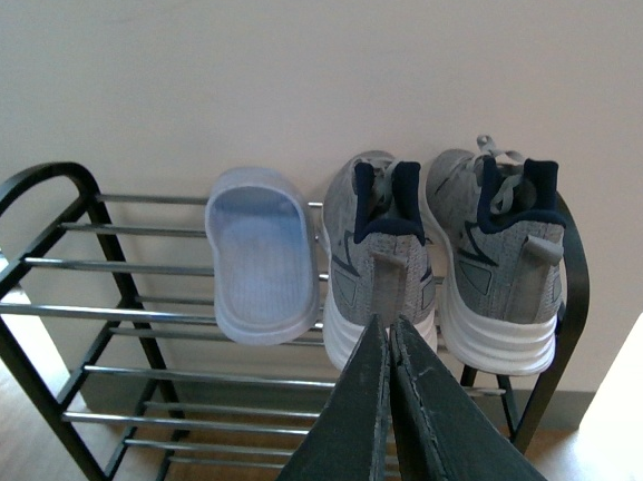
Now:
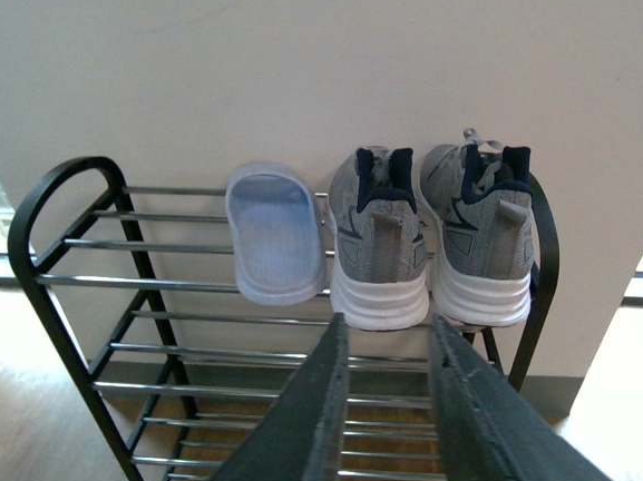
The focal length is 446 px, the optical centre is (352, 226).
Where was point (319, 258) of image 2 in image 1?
[311, 287]
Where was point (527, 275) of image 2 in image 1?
[554, 316]
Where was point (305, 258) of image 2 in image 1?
[296, 284]
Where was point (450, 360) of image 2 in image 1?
on the gripper
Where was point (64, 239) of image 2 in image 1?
[24, 258]
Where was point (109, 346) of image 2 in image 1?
[83, 370]
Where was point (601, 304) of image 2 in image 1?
[620, 317]
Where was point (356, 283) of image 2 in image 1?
[352, 326]
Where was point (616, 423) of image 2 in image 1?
[628, 436]
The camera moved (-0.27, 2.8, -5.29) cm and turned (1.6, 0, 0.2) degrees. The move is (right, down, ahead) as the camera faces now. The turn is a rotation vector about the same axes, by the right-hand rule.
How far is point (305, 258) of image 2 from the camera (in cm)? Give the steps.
Match in image 1: (296, 284)
Lens distortion: small
With the camera's turn undone = (296, 284) rotated by (-1.6, 0, -0.2) degrees = (296, 297)
Parallax in y = 297 - 258 = 39 px
Pixels from centre = 297 - 226 = 71 px
Depth = (focal length × move down - pixels from centre × move ahead) / parallax = (446 × 2.8 - 71 × (-5.29)) / 39 = (1248.8 - (-375.59)) / 39 = 1624.39 / 39 = 41.7 cm
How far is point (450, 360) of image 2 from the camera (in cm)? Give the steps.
Match in image 1: it moves with the camera, so can't triangulate
Depth ≈ 8.1 cm
